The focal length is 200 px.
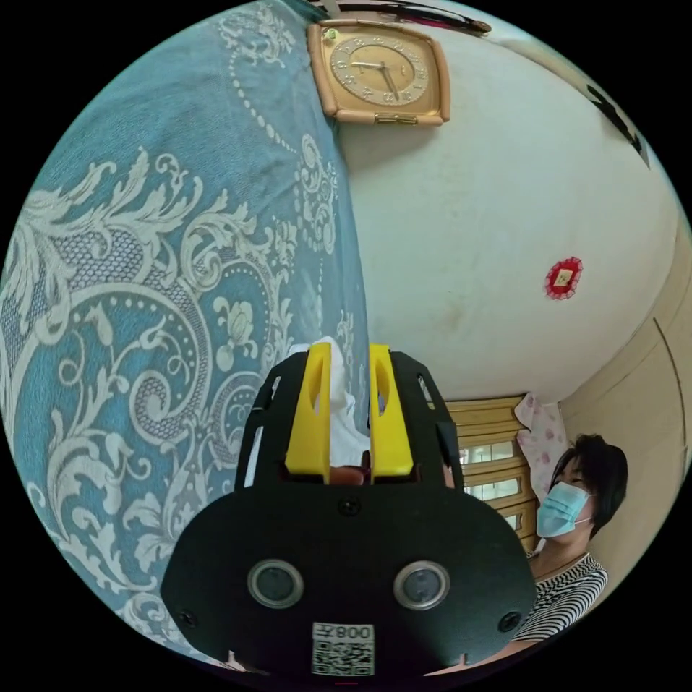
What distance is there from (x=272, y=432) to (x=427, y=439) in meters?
0.059

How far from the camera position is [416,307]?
3.300 ft

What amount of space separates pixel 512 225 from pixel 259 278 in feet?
3.060

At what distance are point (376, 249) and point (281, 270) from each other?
655mm

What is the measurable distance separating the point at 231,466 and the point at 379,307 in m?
0.987

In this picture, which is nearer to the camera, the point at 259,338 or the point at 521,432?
the point at 259,338

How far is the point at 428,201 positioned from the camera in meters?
0.578

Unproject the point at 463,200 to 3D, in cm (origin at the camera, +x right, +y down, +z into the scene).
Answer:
(41.5, -52.3, 54.6)

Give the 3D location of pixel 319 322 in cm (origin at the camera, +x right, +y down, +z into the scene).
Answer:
(-4.6, -4.3, 36.0)

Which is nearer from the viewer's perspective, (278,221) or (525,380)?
(278,221)

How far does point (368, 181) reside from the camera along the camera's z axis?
0.554 metres

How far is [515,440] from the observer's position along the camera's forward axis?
57.22 inches

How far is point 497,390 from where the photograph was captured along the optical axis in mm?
1675

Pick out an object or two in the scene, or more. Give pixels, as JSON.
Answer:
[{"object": "white thin-fabric shirt", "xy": [341, 426]}]

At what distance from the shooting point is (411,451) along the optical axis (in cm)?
6.4

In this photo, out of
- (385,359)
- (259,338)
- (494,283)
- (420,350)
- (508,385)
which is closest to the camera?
(385,359)

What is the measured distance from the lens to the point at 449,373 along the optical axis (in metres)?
1.507

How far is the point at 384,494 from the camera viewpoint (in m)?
0.047
